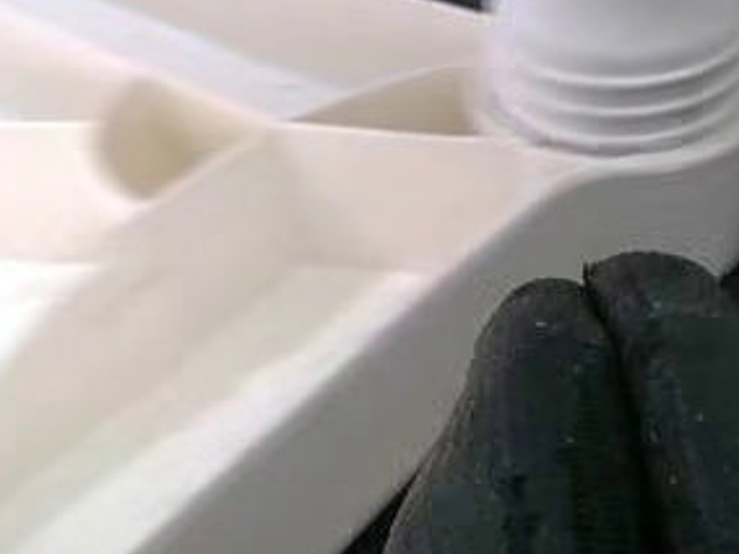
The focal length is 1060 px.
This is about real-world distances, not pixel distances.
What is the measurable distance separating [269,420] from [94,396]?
54 millimetres

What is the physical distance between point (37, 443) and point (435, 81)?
0.102 m

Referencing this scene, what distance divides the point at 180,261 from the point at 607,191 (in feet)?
0.260

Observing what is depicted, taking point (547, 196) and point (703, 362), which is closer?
point (703, 362)

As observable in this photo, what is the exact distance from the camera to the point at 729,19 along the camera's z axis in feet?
0.595

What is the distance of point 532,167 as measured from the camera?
187 millimetres

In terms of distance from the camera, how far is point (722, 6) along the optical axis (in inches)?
7.07

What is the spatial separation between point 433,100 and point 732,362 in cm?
15.7

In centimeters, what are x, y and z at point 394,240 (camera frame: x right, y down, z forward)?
(0.5, -0.7, 20.9)

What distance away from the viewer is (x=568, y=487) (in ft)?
0.211

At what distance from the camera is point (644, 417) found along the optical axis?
0.070m

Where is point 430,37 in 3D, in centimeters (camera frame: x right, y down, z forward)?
(1.4, -5.3, 23.5)

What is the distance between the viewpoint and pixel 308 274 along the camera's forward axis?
0.218m

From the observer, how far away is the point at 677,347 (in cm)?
7.4

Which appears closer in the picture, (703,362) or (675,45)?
(703,362)

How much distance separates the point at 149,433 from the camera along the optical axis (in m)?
0.195

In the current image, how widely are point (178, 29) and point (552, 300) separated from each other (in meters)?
0.230

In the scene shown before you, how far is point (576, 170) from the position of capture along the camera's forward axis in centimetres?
18.3

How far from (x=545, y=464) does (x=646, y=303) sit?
0.067 feet

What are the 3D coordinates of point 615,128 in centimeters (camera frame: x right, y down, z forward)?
(4.4, -2.6, 18.4)
